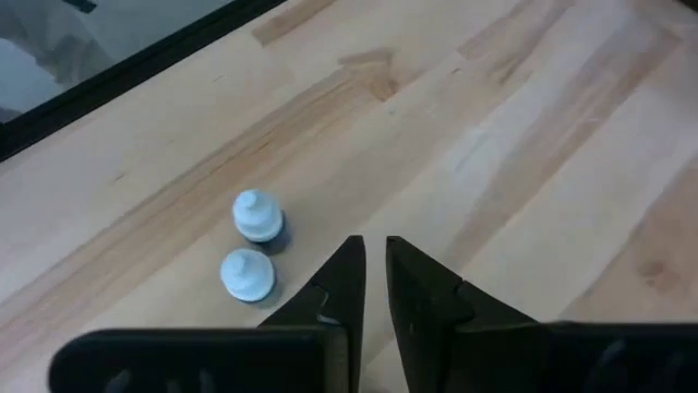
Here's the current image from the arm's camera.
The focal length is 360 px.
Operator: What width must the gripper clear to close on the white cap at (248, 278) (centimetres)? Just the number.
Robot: 1.9
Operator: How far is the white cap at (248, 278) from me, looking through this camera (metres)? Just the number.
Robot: 0.122
